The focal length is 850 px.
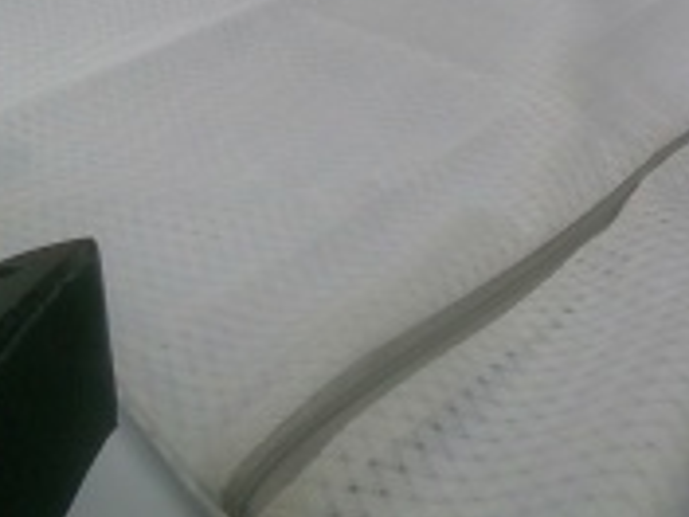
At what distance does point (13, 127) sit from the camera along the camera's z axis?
13.80 inches

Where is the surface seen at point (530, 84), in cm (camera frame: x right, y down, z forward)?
(7.6, -7.1, 34.0)

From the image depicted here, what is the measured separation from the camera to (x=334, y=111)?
338 mm

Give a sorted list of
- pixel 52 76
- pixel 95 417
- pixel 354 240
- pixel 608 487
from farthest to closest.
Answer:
pixel 52 76 → pixel 354 240 → pixel 608 487 → pixel 95 417

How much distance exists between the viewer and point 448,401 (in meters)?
0.219

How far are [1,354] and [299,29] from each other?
34.1cm

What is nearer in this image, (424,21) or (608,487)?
(608,487)

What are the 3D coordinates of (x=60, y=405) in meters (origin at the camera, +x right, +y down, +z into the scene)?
(-0.027, 0.014, 0.085)

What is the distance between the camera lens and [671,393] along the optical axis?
0.211 meters

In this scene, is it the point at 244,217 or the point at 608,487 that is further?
the point at 244,217

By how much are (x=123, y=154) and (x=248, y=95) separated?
0.059 metres

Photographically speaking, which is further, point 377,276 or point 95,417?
point 377,276

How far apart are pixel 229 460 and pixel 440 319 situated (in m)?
0.070

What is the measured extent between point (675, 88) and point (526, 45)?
6.9 cm

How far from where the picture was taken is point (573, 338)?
0.757 feet

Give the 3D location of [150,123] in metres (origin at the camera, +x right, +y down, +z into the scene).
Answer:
(-0.077, -0.054, 0.343)

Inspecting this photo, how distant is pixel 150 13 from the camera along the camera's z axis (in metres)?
0.423

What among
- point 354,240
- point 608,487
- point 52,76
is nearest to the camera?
point 608,487

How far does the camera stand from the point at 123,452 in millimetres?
220

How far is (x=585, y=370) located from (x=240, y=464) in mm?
91

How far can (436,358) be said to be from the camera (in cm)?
23.1

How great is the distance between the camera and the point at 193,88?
0.363 m

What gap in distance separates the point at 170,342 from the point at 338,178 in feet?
0.296
